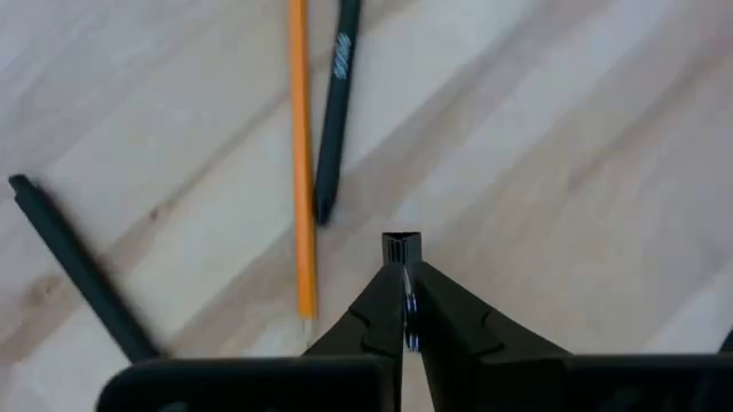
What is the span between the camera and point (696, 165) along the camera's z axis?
162 mm

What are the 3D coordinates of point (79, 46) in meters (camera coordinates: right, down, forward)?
(-0.137, -0.077, 0.173)

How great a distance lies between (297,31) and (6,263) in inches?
6.63

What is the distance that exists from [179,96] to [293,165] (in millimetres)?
64

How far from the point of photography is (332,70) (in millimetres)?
163

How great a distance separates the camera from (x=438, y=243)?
0.163 m

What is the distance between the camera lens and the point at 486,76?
0.167 meters

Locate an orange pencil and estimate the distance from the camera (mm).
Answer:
(300, 160), 162 mm

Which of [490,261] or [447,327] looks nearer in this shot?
[447,327]

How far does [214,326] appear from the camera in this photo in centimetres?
16.2

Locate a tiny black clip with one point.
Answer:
[400, 245]

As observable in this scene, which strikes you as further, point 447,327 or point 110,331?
point 110,331

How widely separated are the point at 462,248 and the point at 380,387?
0.432ft

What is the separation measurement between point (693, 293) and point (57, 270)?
0.922 feet

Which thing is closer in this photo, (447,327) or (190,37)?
(447,327)

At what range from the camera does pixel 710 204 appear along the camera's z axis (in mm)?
161

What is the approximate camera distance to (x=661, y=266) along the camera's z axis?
0.524 feet

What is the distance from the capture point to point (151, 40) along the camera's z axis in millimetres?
173

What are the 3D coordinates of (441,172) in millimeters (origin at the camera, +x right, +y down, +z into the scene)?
(32, -17, 165)
